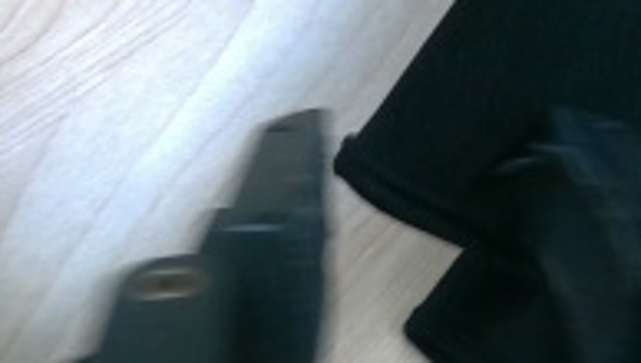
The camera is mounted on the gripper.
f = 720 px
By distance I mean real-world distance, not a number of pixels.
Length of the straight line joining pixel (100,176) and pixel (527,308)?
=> 4.3 inches
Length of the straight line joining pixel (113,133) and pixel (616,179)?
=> 5.3 inches
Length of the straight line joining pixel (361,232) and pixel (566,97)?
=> 3.1 inches
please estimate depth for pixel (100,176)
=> 7.3 inches
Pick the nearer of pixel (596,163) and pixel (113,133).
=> pixel (596,163)
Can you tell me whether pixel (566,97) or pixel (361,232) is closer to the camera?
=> pixel (566,97)
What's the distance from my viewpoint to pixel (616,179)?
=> 3.5 inches
